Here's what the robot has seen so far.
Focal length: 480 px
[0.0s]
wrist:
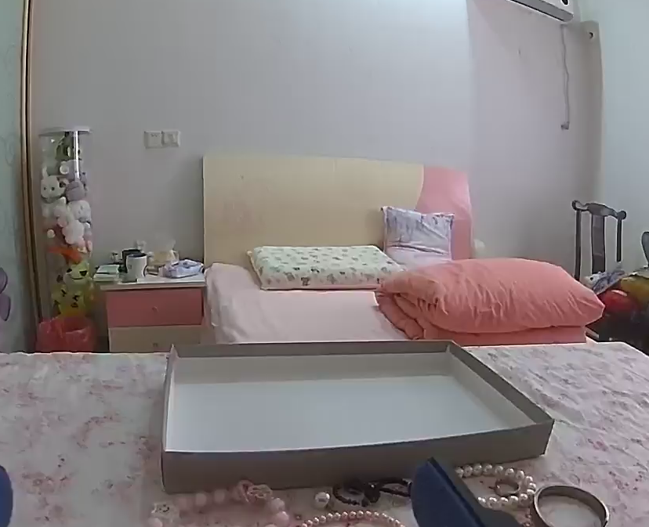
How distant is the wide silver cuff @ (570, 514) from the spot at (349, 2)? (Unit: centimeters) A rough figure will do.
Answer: 265 centimetres
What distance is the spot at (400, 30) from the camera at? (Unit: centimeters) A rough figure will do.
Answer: 250 centimetres
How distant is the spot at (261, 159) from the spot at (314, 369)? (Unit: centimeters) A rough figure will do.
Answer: 196 centimetres
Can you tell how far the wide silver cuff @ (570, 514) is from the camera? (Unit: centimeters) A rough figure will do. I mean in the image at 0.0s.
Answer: 29 centimetres
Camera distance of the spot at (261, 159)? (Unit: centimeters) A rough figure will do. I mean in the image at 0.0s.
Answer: 234 centimetres
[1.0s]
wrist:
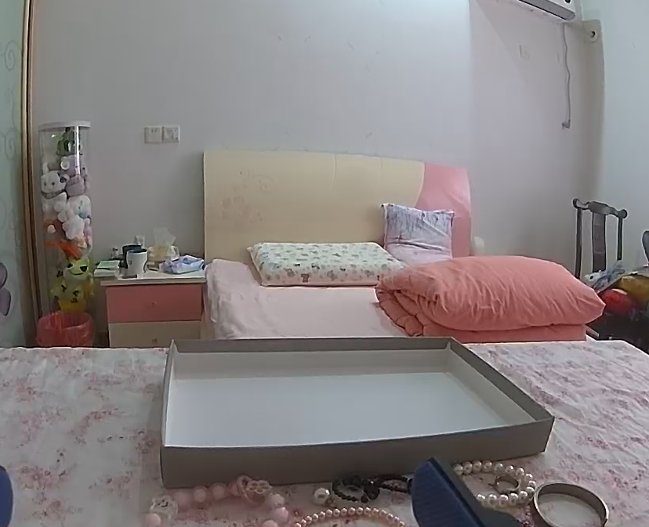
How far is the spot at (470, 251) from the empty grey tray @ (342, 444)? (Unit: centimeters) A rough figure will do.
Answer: 255 centimetres
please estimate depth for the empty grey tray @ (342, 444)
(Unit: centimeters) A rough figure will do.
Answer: 31 centimetres
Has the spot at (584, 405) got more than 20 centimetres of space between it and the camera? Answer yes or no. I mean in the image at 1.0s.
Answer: yes
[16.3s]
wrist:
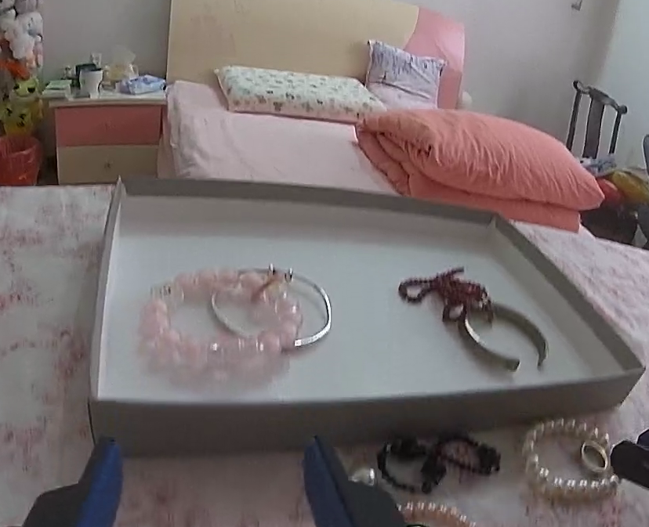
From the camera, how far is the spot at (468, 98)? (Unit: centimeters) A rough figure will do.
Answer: 250 centimetres
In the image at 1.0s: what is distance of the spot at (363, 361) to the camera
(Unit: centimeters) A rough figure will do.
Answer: 53 centimetres
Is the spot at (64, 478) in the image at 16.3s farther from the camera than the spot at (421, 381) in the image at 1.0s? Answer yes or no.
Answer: no
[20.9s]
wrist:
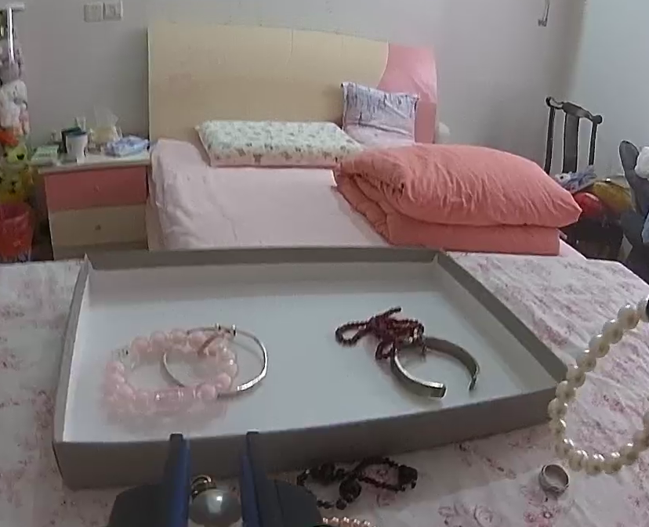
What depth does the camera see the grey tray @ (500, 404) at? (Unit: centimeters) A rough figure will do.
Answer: 27 centimetres
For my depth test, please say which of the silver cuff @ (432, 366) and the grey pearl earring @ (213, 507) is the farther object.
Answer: the silver cuff
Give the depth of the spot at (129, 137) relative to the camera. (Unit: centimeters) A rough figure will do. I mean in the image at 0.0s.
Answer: 218 centimetres
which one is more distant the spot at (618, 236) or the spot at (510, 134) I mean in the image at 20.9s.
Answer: the spot at (510, 134)
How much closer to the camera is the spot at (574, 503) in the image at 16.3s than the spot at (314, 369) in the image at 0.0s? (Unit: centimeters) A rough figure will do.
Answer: 31 centimetres
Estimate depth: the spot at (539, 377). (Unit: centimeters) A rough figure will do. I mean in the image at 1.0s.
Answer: 55 centimetres
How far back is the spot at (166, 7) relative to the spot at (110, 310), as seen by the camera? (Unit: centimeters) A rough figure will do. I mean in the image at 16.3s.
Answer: 162 centimetres
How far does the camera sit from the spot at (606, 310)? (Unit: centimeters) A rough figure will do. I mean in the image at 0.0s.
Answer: 221 centimetres
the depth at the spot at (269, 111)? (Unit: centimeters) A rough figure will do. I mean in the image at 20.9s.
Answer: 221 centimetres
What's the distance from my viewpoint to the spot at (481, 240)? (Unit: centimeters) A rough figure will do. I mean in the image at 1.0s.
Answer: 281 centimetres
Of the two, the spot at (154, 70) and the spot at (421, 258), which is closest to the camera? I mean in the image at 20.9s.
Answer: the spot at (421, 258)
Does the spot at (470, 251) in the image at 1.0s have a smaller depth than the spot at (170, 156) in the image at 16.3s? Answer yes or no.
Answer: no
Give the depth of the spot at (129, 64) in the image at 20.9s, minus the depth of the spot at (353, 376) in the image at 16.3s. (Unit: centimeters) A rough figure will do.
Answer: 171 centimetres
